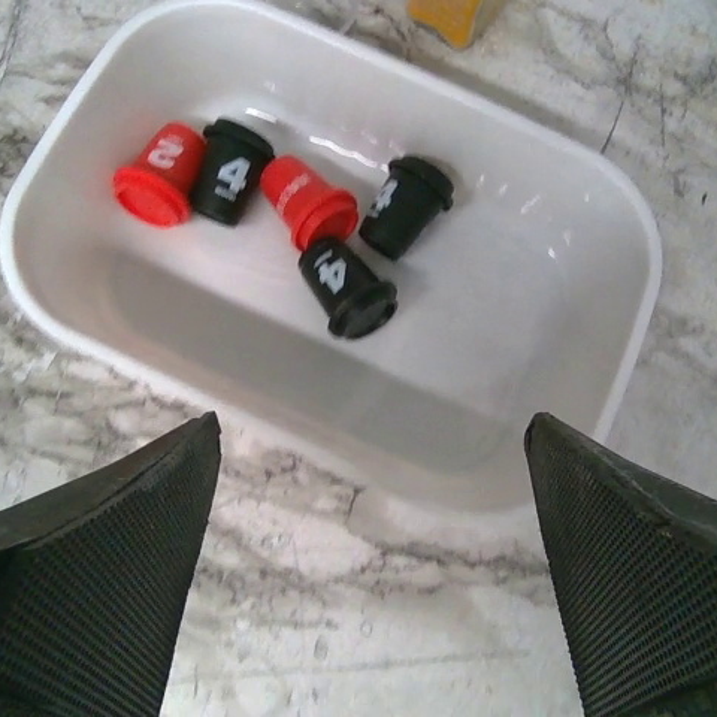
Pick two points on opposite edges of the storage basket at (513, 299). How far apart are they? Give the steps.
True size ≈ 24.5 cm
Edge pixels: (51, 124), (627, 380)
Apparent size = √((627 - 51)² + (380 - 124)²) = 630 px
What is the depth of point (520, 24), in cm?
33.0
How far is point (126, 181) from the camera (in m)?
0.257
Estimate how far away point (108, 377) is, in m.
0.274
